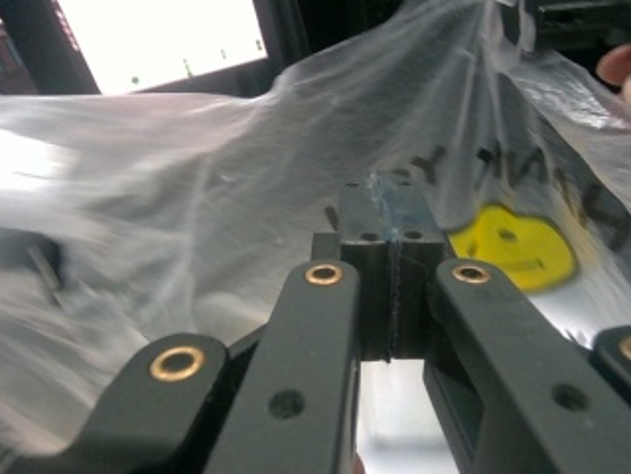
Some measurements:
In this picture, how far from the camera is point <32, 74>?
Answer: 1.318 m, roughly.
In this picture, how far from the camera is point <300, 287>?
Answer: 0.076 m, roughly.
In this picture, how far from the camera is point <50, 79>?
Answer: 1.344 m, roughly.
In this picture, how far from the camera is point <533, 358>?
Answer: 0.057 m, roughly.
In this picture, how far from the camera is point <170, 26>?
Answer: 1.447 m, roughly.
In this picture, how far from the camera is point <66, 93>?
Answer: 1.374 m, roughly.
